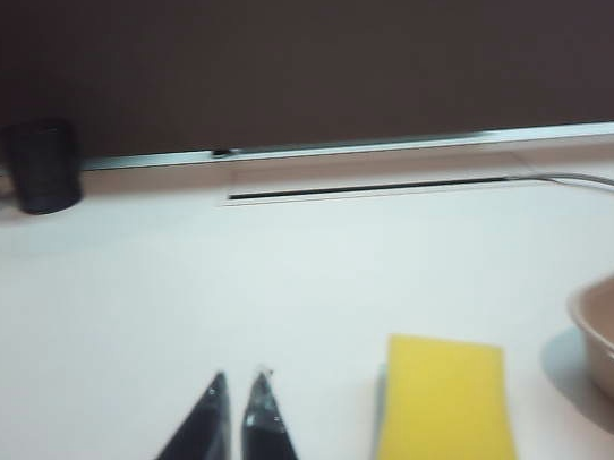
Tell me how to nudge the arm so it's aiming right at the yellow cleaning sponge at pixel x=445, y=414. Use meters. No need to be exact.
right 0.09 and down 0.15

